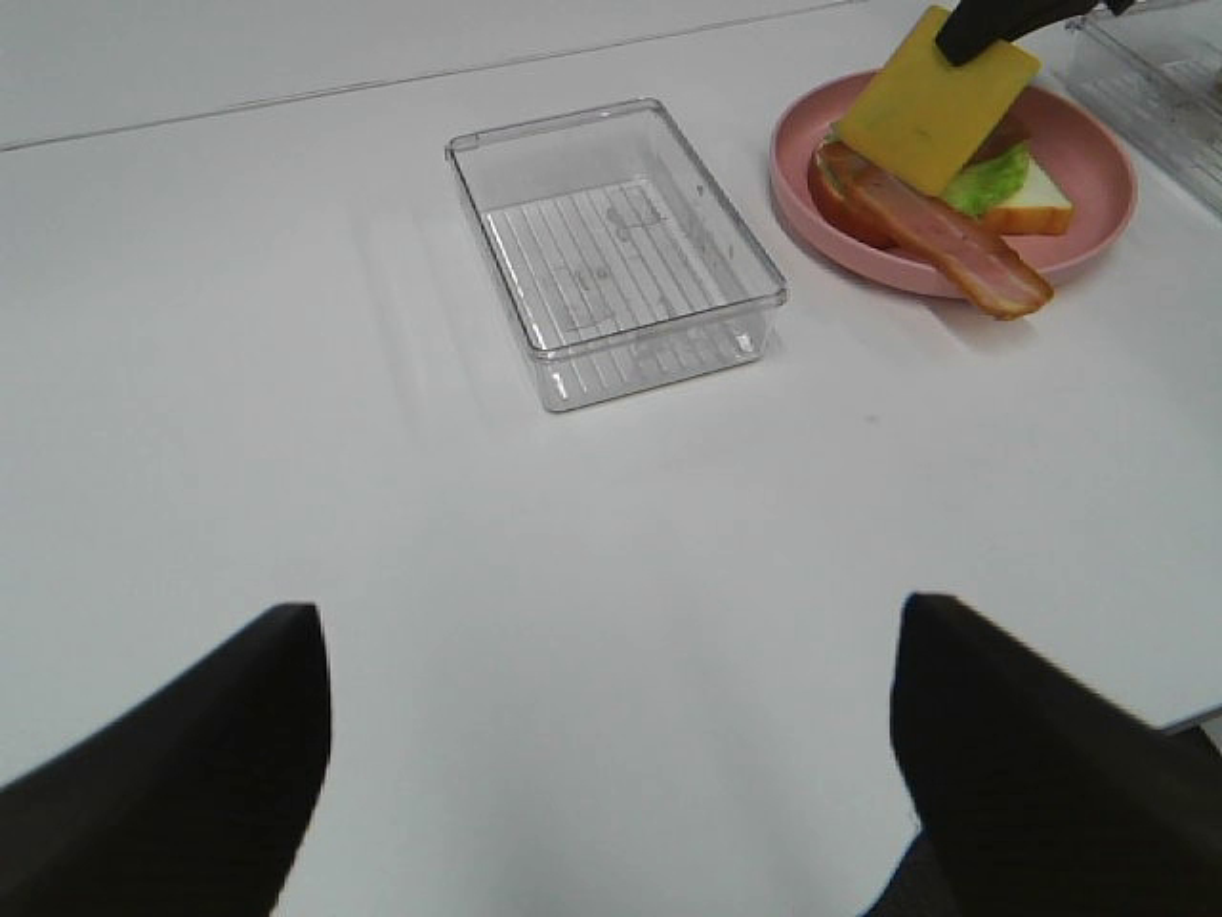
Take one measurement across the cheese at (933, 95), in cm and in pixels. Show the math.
Real span ≈ 6.8 cm
Opposite edges: (889, 60), (986, 137)
Span in the image = √((986 − 889)² + (137 − 60)²) = 124 px
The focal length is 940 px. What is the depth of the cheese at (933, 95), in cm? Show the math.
Depth = focal length × real span ÷ span in the image = 940 × 6.8 ÷ 124 = 51.5 cm
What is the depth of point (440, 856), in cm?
33.9
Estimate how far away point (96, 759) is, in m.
0.08
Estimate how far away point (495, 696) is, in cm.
37.8
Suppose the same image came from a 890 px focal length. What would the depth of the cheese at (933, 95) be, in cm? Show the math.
Depth = focal length × real span ÷ span in the image = 890 × 6.8 ÷ 124 = 48.8 cm
